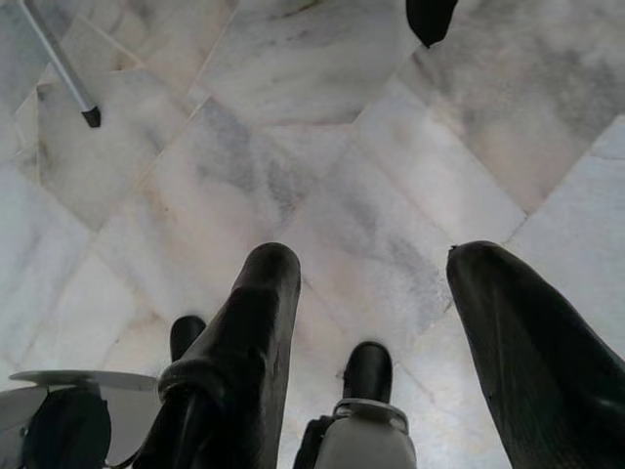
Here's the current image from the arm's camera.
Q: By how much does the camera's distance to the spot at [153, 329] exceed its distance to the spot at [263, 268] in inches? Round it. Return JSON.
A: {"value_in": 23}
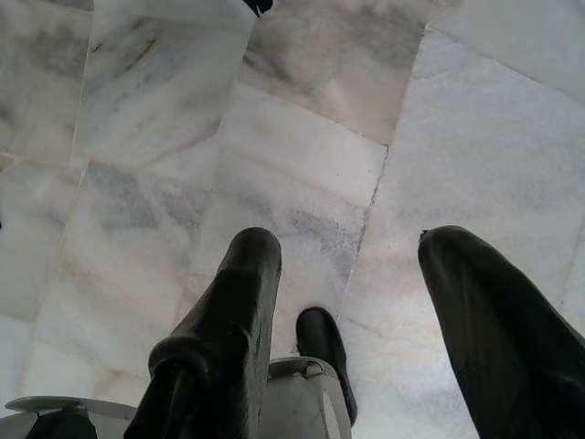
Q: By how much does the camera's distance to the spot at [381, 380] exceed its distance to the spot at [474, 239] in inches? Round it. Return JSON.
A: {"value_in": 20}
